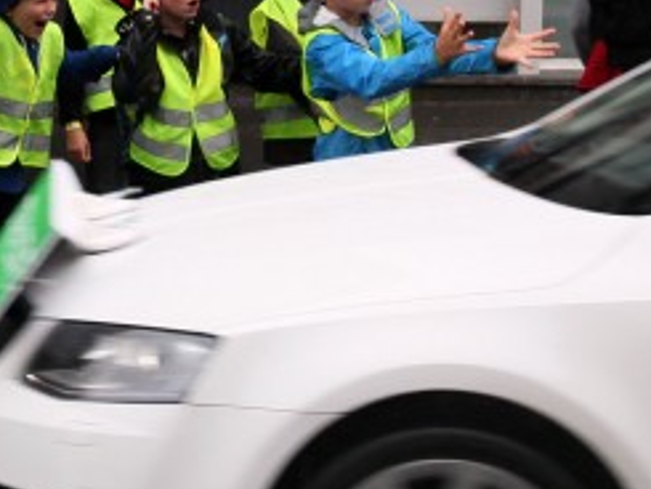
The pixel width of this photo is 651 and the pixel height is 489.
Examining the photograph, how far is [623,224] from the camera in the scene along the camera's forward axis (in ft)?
16.1

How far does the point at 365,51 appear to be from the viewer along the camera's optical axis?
752 centimetres

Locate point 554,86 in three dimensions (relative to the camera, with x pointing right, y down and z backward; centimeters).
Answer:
(140, -97, -1512)

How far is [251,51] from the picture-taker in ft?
26.3

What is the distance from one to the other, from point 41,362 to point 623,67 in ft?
11.8

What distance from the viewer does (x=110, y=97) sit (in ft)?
29.0

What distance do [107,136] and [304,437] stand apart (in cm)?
433

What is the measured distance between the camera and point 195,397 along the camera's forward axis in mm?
4752

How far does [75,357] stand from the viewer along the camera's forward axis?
4907 millimetres

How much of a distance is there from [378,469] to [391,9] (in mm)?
3338

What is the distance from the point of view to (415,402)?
4.73 meters

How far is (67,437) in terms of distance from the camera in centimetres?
483

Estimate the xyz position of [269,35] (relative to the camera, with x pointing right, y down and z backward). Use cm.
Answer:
(-18, -68, -809)

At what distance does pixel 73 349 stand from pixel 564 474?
1.00 meters

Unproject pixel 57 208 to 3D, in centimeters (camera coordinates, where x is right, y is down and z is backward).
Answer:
(-58, -8, -534)

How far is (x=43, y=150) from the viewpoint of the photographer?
27.3 ft
